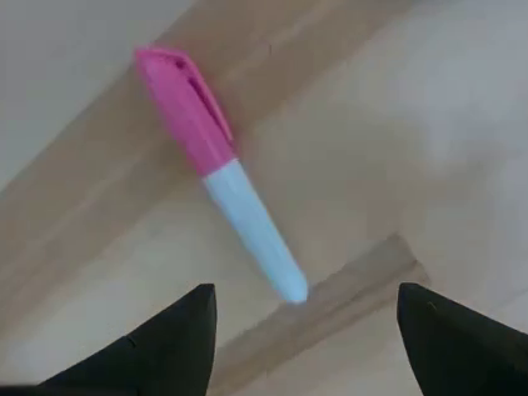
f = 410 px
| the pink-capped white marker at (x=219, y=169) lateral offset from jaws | left by 2.4 cm |
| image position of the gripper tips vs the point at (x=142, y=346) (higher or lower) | higher |
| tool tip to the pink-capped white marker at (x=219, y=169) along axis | 2.1 cm |
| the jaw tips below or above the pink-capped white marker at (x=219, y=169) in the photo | below |
